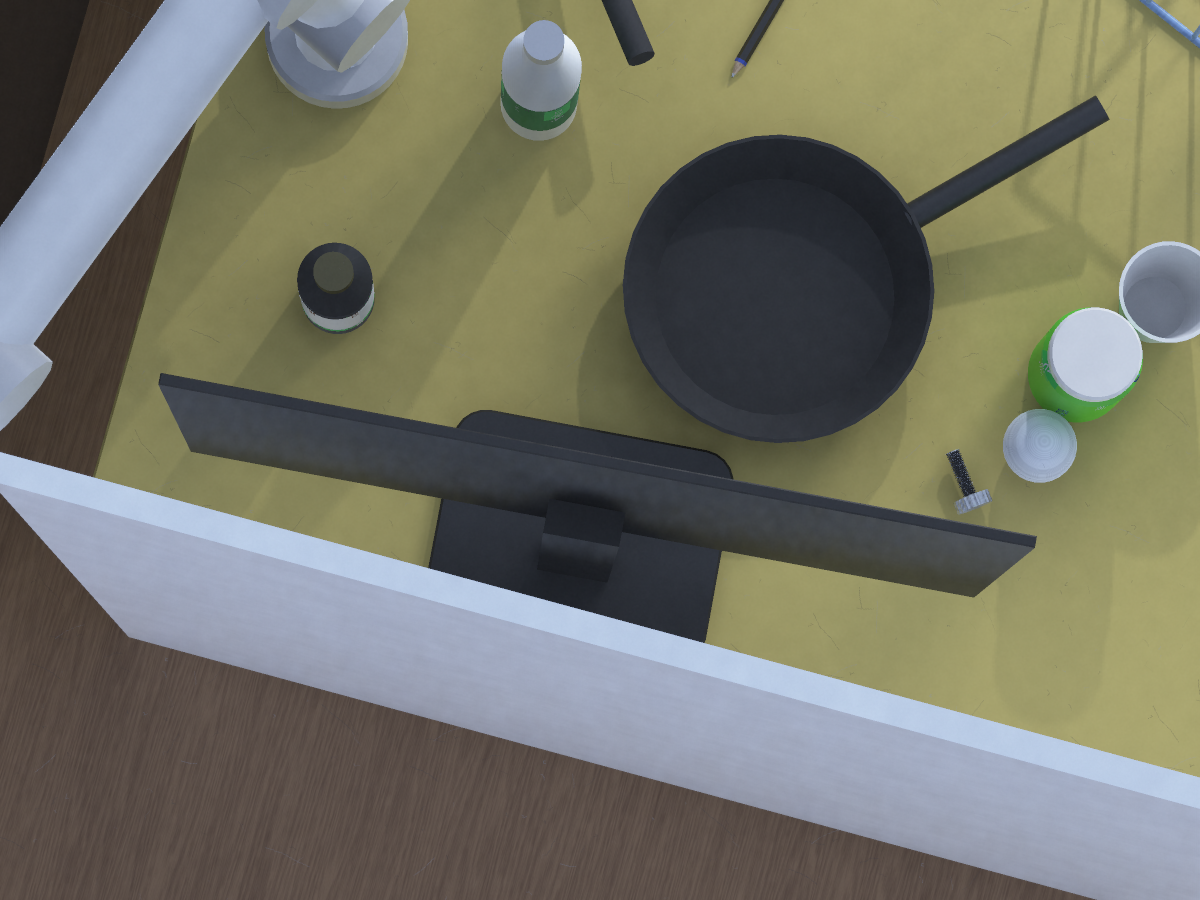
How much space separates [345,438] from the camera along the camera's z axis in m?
3.122

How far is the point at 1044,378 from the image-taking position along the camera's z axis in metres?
3.459

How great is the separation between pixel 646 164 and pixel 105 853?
1033 millimetres

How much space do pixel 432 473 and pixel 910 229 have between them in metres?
0.494

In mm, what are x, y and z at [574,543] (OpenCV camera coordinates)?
(-18, 67, 3267)

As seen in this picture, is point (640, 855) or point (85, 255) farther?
point (640, 855)

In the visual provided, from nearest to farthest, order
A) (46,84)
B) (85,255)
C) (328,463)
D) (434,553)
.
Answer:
(85,255), (328,463), (434,553), (46,84)

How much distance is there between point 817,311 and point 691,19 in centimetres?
25.1

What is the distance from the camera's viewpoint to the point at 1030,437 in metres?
3.483

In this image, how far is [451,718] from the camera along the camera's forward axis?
417.0cm

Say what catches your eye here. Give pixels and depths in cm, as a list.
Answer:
- cup (1162, 292): 355.1 cm
- monitor (588, 505): 325.1 cm

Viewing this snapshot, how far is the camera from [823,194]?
3.552 metres

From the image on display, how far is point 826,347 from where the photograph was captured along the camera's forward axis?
3538 mm

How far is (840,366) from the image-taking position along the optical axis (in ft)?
11.601

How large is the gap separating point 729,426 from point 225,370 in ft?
1.289

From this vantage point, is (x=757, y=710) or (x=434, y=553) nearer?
(x=757, y=710)

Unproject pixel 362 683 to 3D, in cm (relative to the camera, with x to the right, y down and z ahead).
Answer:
(-21.0, 20.6, 402.1)

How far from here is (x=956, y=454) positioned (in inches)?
138.44
